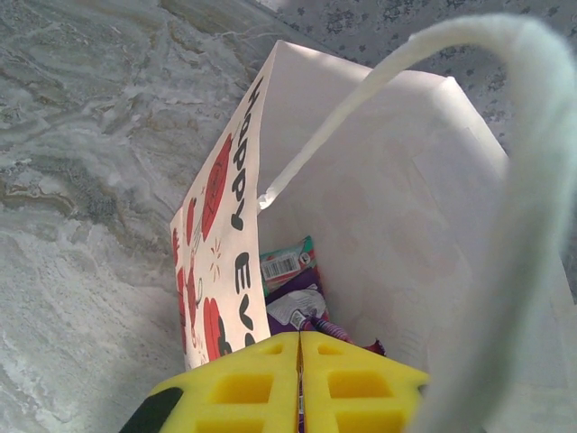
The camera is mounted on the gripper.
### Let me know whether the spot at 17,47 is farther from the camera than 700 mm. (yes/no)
No.

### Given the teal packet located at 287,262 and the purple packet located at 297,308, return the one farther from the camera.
The teal packet.

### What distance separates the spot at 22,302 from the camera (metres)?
About 0.286 m.

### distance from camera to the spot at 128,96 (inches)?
About 15.0 in.

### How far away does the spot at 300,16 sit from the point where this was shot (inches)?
About 21.3 in.

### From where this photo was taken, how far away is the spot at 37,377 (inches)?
About 10.9 in.

